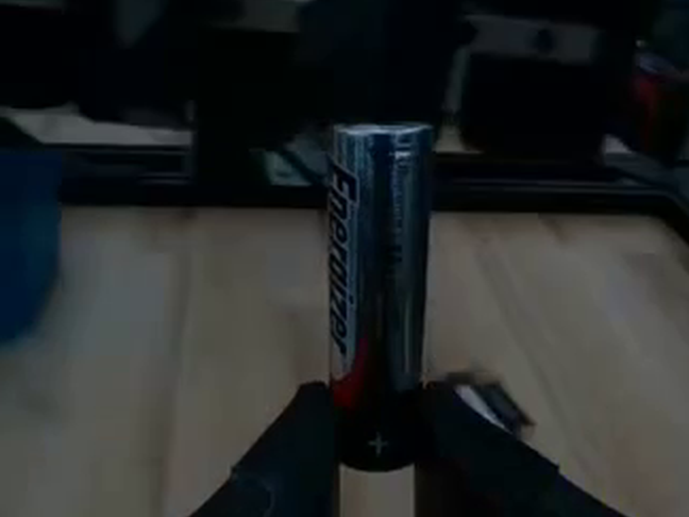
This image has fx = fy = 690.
**Question:** Estimate the camera's range to the battery at pixel [377, 294].
**Answer:** About 3.6 in.

**Question:** Point [215, 209] and point [687, 456]: which one is nearer to the camera?
**Answer:** Point [687, 456].

**Question:** Tell me how far it is between the battery at pixel [377, 294] and point [528, 184].
**Answer:** About 20.7 in.

**Question:** So how far away from us is point [279, 488] in this picture?
**Answer:** About 2.7 in.

